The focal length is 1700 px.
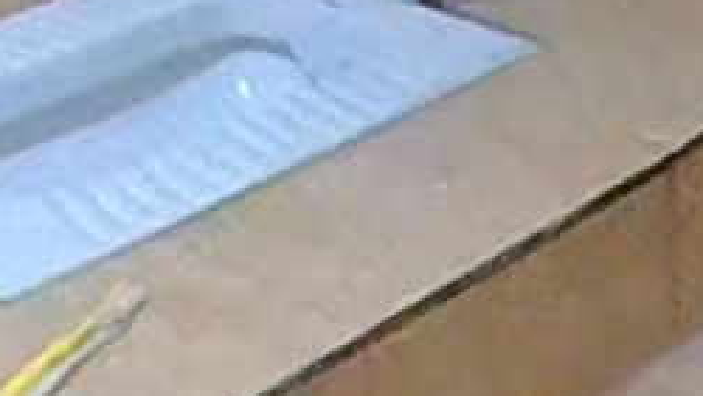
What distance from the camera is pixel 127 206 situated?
121.1 cm

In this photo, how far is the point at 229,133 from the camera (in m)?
1.290

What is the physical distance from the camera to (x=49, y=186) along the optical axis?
4.025 ft

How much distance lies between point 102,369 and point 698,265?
0.462m

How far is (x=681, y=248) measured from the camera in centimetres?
122.3

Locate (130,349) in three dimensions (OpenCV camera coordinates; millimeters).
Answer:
(-129, 88, 1004)

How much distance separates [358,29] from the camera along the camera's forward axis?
1.541 metres

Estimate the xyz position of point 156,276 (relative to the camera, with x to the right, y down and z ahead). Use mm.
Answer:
(-120, 48, 1056)

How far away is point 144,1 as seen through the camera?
1662 mm

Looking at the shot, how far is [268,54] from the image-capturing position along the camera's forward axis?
1.540 metres

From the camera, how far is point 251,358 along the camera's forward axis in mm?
1024

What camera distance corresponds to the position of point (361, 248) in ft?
3.645

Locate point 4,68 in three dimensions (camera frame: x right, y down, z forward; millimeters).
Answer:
(-321, -120, 1586)

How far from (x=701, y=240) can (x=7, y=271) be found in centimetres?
48.4
